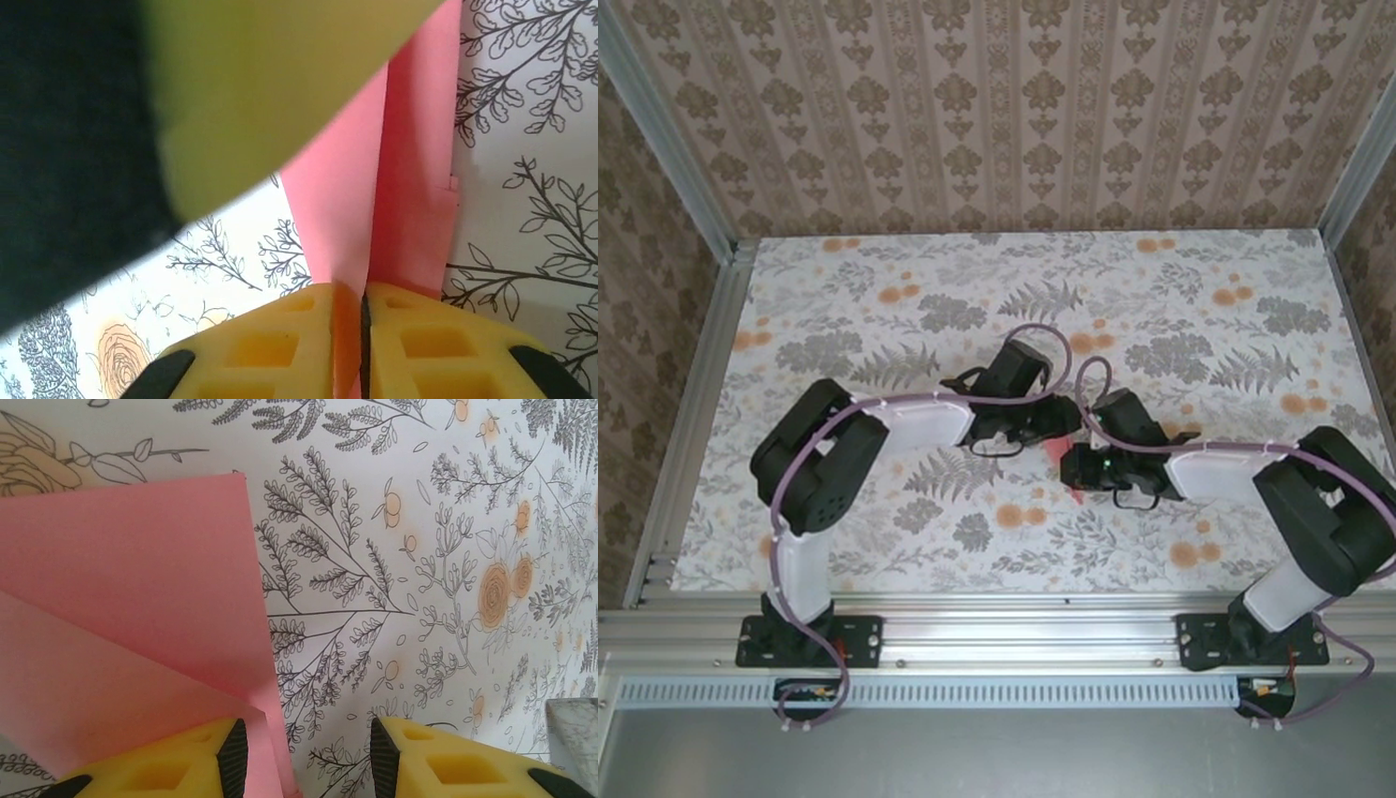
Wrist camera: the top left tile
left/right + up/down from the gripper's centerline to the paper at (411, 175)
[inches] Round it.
right by 0 inches; up by 1 inch
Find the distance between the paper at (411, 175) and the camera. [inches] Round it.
3 inches
